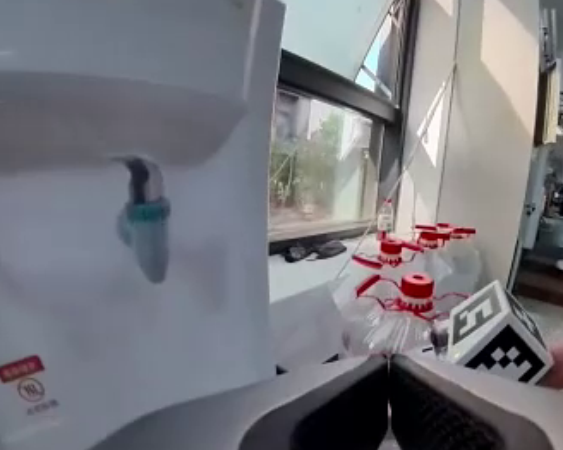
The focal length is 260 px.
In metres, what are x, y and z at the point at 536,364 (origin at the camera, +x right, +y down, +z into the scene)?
(0.175, 0.109, 0.113)

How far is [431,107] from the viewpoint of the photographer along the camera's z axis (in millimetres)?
1126

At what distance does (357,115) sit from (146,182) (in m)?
1.286

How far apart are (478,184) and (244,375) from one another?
1238 millimetres

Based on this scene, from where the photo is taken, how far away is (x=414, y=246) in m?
0.718

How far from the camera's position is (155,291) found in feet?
0.616

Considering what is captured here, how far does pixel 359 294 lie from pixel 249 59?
16.96 inches

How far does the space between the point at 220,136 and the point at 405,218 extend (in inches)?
53.40

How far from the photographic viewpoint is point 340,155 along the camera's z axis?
125.7 centimetres

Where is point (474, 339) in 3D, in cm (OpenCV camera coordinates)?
(13.2, 8.6, 14.1)

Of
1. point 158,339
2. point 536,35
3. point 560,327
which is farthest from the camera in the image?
point 560,327

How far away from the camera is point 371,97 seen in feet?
3.693

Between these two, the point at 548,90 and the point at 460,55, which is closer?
the point at 548,90

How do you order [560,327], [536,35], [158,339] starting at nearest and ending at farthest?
[158,339] < [536,35] < [560,327]

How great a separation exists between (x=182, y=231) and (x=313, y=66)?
950mm

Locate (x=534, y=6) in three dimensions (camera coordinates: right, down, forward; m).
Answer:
(1.039, -1.083, 0.597)

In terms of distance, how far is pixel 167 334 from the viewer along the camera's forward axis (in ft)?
0.655

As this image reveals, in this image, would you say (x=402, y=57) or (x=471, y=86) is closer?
(x=471, y=86)

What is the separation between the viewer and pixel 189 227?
194 millimetres

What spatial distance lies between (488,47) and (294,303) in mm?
1423

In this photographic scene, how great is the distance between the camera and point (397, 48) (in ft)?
3.907

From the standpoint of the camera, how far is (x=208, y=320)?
0.717 ft
